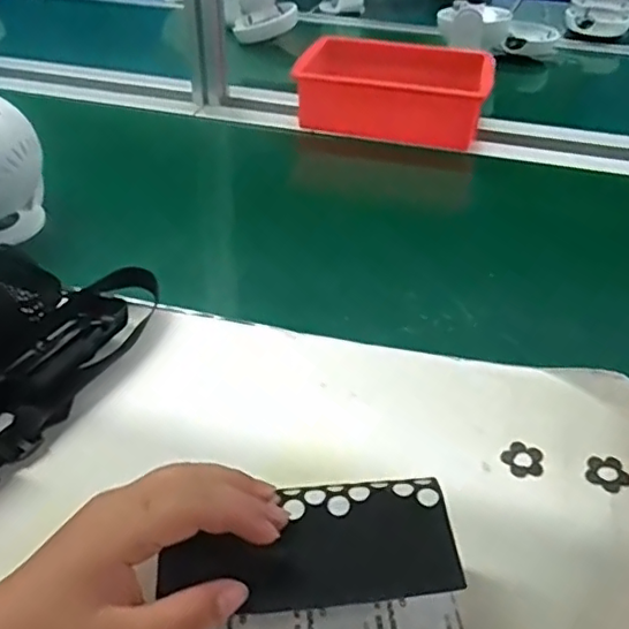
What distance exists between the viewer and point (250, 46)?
1139 millimetres

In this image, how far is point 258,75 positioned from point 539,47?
0.487 metres

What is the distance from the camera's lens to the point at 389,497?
313 mm

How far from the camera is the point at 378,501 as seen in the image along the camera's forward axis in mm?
311

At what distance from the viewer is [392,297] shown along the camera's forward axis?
973 mm

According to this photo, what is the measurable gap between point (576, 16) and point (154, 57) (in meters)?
0.862

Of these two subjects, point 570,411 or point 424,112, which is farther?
point 424,112

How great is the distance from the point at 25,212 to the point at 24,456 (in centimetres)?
32.0

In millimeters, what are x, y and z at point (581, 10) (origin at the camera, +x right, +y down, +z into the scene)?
(510, -581, 1232)

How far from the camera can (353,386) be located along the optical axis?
46.4 cm

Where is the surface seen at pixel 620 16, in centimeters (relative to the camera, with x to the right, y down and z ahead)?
(57.2, -55.7, 120.5)

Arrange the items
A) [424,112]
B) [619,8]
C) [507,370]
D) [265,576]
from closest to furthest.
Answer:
[265,576] → [507,370] → [424,112] → [619,8]

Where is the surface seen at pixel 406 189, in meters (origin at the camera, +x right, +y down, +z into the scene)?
(0.131, -0.179, 0.923)

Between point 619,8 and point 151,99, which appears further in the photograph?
point 619,8

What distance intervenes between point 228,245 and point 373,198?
0.764 feet

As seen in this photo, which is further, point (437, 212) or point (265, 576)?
point (437, 212)

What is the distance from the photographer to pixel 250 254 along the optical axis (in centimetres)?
99.2

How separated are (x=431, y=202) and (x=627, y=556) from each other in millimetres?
617

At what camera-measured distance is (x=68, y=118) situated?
34.79 inches

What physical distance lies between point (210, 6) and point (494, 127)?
0.405 metres

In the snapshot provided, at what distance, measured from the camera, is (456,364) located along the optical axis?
1.576ft

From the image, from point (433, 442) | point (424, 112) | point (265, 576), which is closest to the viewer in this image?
point (265, 576)

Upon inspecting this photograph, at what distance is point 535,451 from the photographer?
42.4 cm
